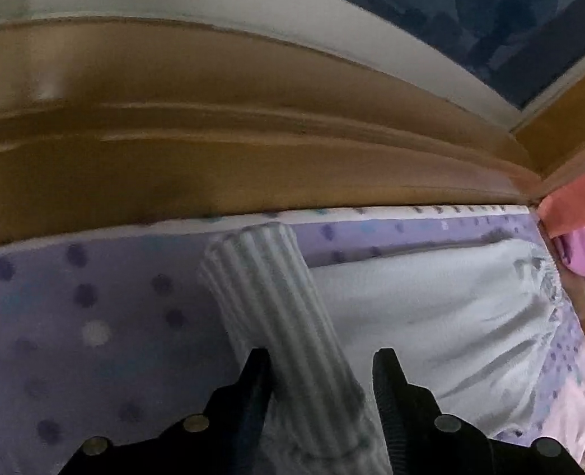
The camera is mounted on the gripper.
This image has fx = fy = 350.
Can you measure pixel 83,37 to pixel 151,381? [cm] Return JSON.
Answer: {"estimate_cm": 19}
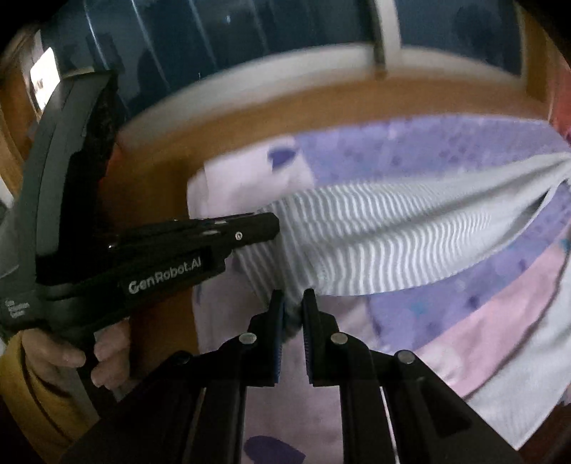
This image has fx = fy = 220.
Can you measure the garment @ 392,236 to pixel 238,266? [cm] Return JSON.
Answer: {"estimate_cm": 13}
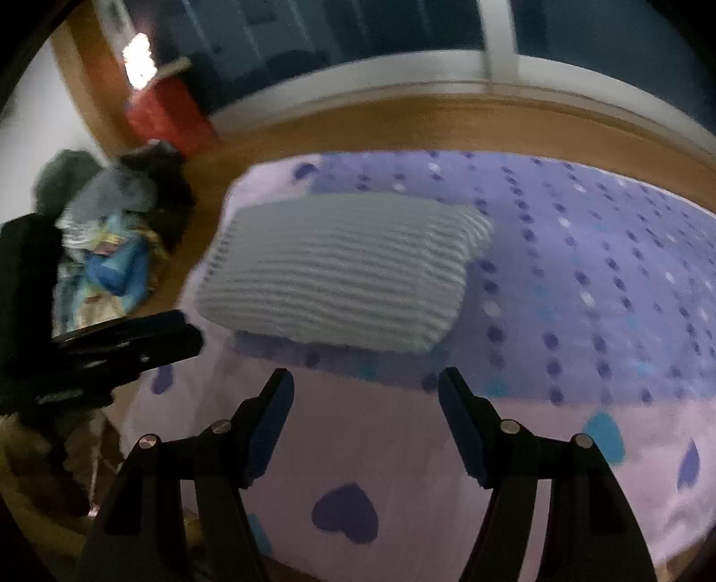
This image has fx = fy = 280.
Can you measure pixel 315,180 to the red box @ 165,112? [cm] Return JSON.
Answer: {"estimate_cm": 36}
